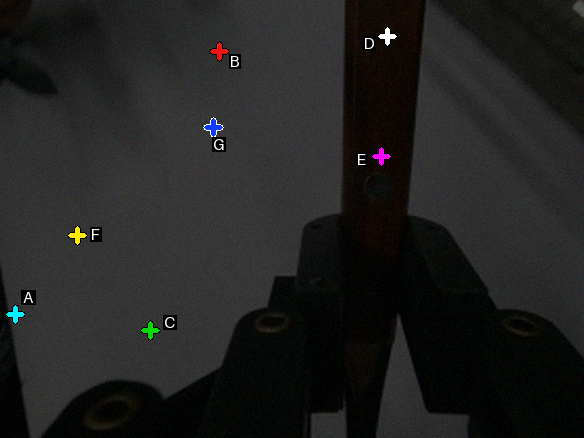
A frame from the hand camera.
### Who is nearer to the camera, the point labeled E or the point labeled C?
the point labeled E

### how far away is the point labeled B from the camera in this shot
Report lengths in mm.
around 266mm

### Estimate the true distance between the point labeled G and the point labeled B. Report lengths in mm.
around 55mm

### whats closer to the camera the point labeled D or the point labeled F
the point labeled D

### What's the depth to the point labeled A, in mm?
around 232mm

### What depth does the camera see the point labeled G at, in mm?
around 243mm

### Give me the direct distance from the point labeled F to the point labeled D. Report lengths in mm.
around 214mm

